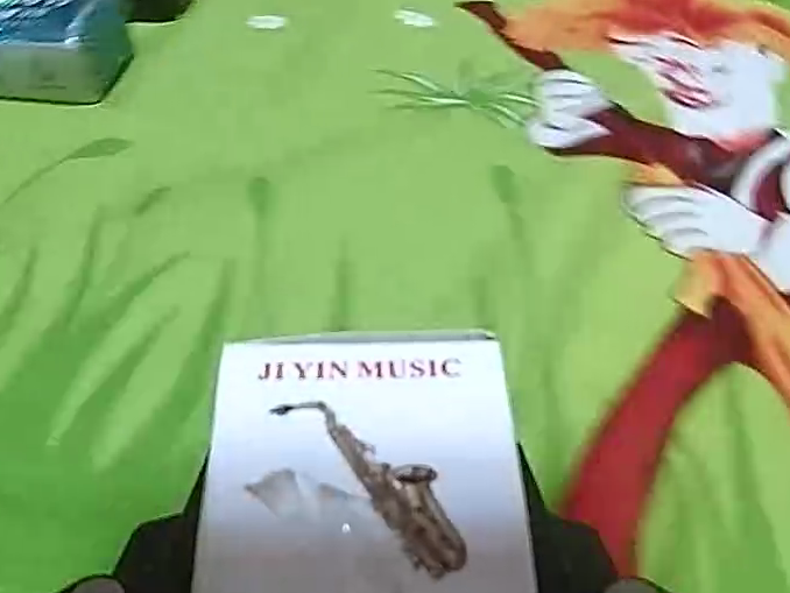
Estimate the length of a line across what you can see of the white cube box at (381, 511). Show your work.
Actual span: about 3.9 cm
Endpoints: (201, 513), (525, 510)
Apparent span = sqrt((525 - 201)^2 + (513 - 510)^2) = 324 px
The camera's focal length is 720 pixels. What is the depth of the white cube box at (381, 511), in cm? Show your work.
Depth = focal length * actual span / apparent span = 720 * 3.9 / 324 = 8.7 cm
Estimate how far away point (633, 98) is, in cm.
20.3
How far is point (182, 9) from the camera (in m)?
0.237
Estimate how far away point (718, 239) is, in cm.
16.7
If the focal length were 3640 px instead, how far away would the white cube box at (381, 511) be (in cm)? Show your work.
Depth = focal length * actual span / apparent span = 3640 * 3.9 / 324 = 43.8 cm
